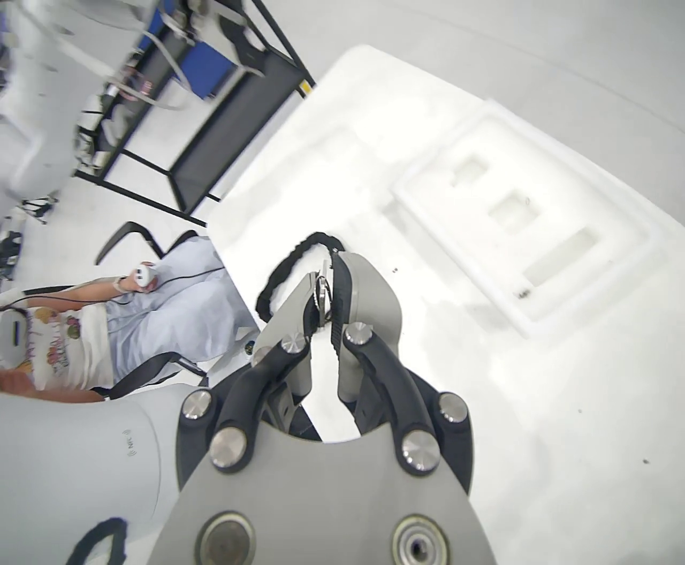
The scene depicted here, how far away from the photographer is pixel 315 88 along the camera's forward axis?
0.614 m

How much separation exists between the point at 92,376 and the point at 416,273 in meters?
0.918

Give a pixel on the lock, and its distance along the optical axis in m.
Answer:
[322, 303], 0.118 m

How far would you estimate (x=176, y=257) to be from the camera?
0.844 m

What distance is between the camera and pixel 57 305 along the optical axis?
74.1 cm

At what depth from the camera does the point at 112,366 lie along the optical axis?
2.398 feet

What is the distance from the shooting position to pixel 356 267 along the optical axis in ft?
0.373

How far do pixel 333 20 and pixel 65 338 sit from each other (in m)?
2.309

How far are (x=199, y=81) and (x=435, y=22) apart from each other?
164.9cm

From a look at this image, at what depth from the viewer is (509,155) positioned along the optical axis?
35.8 centimetres

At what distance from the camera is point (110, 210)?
2514 millimetres

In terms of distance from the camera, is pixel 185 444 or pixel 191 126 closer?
pixel 185 444

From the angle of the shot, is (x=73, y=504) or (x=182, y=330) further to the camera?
(x=182, y=330)

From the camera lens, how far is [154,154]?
7.516 ft

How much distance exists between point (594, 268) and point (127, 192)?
1319 mm

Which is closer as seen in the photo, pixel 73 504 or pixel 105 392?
pixel 73 504

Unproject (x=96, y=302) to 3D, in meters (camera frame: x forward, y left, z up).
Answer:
(0.808, 0.776, -0.095)

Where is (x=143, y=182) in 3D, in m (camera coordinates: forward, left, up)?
(2.311, 1.764, 0.843)

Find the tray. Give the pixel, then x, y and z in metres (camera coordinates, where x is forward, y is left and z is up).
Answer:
(535, 229), at (0.332, -0.274, 0.059)
